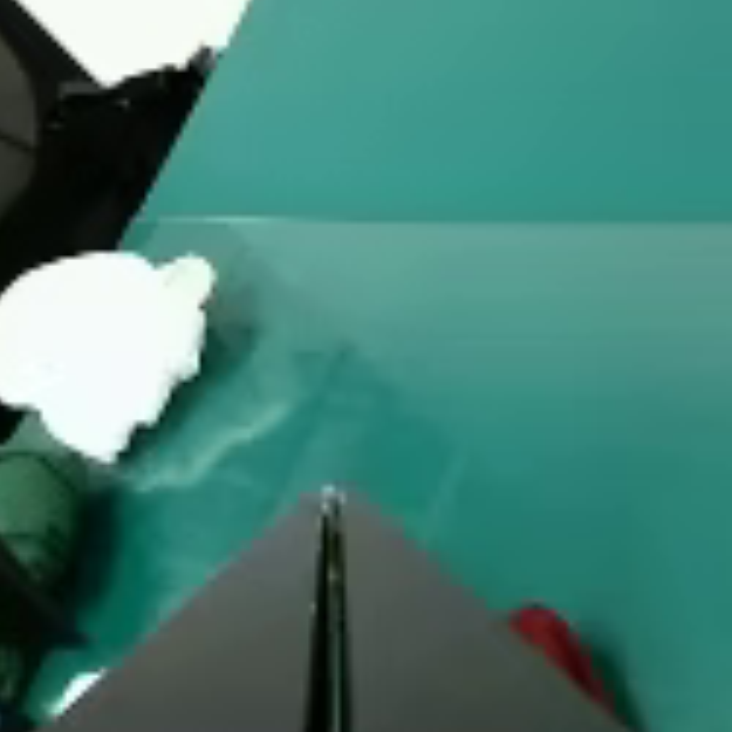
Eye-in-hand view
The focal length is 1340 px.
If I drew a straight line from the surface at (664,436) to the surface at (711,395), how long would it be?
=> 3.4 centimeters
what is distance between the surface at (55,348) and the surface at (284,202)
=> 21.8 centimeters
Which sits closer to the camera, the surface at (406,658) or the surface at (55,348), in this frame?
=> The surface at (406,658)
